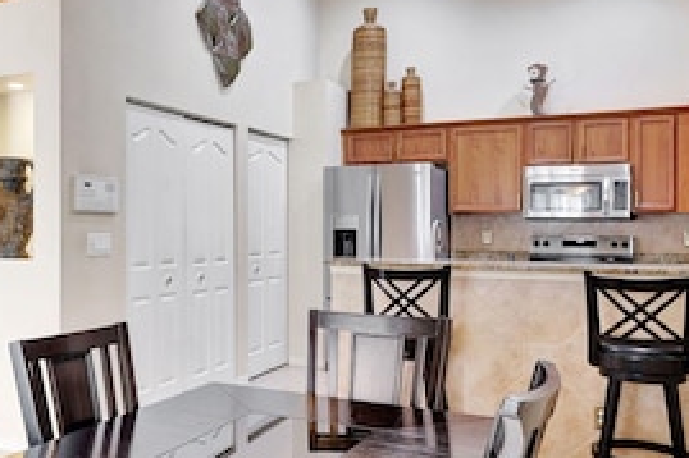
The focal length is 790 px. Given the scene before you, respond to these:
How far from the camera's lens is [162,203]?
15.6 ft

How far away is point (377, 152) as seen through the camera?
22.8 feet

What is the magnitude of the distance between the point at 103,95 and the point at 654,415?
306 centimetres

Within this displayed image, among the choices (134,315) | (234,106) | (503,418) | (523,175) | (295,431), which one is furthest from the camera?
(523,175)

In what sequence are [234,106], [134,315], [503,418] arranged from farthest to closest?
[234,106] → [134,315] → [503,418]

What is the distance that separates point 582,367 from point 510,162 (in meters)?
2.98

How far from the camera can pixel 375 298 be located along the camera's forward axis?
13.5ft

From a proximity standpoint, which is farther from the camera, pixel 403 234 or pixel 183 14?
pixel 403 234

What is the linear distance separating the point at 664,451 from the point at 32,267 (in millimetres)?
2944

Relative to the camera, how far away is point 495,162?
22.1 feet

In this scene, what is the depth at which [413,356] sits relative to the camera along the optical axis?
99.4 inches

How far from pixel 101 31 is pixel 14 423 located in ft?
6.97

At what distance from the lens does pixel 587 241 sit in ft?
22.2

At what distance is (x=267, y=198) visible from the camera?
20.9ft

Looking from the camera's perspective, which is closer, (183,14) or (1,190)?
(1,190)

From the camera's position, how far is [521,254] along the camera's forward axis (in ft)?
22.7

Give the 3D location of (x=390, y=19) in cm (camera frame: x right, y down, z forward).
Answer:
(36, -186, 721)

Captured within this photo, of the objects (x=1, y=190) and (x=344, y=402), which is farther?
(x=1, y=190)

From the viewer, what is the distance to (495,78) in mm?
7068

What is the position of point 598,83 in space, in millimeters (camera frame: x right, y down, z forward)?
(1963, -1173, 6870)

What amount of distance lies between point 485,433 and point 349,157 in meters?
5.11

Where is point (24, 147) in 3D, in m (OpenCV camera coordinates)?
(-1.77, -0.46, 4.13)

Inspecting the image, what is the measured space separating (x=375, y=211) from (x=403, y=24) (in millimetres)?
1836
